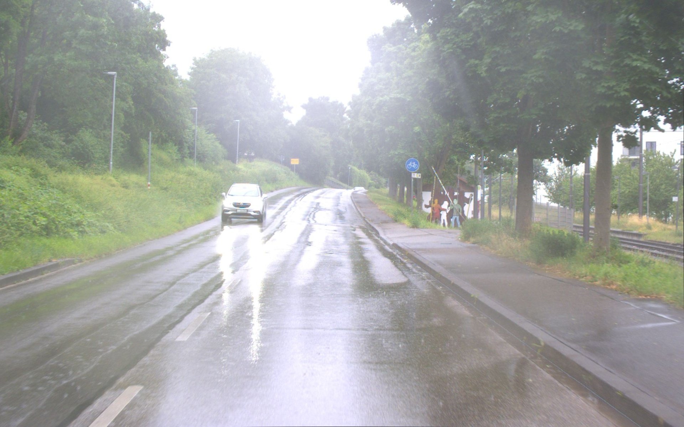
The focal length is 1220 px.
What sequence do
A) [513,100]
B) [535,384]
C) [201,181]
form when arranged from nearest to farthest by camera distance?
[535,384]
[513,100]
[201,181]

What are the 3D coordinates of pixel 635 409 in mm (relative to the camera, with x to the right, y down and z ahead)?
(2045, 1378, 8434)

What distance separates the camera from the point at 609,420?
8.39 m

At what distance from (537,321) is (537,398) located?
13.9 ft

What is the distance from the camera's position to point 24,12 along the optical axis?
38859 mm

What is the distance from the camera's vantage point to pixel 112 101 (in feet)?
198

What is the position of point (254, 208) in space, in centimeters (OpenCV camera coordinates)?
(-369, -2, 5265)

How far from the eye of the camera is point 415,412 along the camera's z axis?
8.55 m

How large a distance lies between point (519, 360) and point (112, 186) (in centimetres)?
3289

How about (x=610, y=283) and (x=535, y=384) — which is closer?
(x=535, y=384)

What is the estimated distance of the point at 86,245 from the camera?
2610 centimetres

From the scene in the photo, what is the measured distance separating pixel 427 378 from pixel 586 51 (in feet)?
49.5

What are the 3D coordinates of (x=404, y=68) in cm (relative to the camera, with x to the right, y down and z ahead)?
(366, -797, 6933)

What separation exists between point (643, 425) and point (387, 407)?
1834mm

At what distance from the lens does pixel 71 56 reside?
171 ft

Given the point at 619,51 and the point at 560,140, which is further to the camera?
the point at 560,140

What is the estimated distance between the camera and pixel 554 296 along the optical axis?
16388mm

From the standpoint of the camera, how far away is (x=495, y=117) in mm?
33425

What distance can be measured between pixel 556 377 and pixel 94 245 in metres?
17.6

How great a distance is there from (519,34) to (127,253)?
11.2 metres

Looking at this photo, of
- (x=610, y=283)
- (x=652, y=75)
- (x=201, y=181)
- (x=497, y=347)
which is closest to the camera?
(x=497, y=347)

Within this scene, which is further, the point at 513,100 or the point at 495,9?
the point at 513,100

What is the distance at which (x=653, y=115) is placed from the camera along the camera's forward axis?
72.2ft
